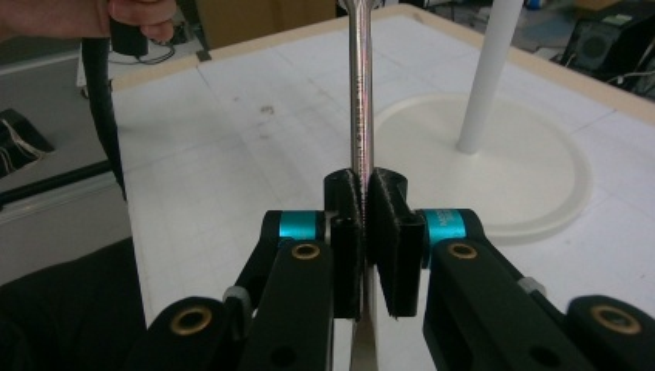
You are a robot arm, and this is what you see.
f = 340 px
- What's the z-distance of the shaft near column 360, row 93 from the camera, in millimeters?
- 98 millimeters
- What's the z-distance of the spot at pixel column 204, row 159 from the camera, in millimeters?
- 350 millimeters
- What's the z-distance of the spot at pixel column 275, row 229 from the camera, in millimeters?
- 83 millimeters
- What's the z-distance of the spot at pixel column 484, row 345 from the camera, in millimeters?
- 50 millimeters
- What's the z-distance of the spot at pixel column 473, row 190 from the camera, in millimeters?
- 284 millimeters
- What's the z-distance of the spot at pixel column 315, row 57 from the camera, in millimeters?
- 514 millimeters
